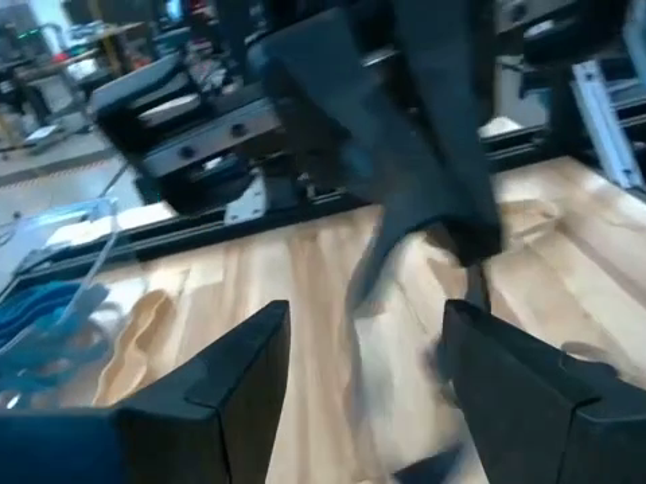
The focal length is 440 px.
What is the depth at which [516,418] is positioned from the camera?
0.237 feet

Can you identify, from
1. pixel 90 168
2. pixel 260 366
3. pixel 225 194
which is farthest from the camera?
pixel 90 168

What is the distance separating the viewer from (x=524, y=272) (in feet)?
1.26

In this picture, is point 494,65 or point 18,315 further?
point 18,315

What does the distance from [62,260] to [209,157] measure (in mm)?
527

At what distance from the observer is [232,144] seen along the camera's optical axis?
153 mm

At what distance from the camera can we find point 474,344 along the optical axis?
8.7 cm

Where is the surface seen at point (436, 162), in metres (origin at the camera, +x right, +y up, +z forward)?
(0.027, 0.019, 0.102)

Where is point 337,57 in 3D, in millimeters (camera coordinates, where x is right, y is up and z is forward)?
(4, 50, 117)

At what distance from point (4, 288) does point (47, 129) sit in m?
5.22

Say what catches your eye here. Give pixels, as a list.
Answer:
- band [587,354]

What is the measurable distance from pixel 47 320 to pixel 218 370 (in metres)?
0.41

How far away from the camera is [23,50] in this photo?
4501 mm

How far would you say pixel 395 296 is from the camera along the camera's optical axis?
39.9cm

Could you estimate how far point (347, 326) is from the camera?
0.38 meters

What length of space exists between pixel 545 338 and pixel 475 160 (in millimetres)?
273

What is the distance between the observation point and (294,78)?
0.12 metres

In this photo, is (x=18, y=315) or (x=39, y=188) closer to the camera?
(x=18, y=315)
